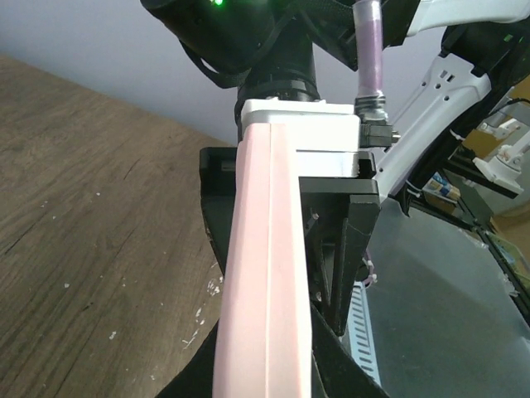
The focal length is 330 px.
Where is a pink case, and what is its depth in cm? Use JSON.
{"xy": [263, 336], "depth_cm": 5.8}
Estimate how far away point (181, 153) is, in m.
0.622
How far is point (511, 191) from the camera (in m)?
1.249
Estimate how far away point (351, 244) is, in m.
0.180
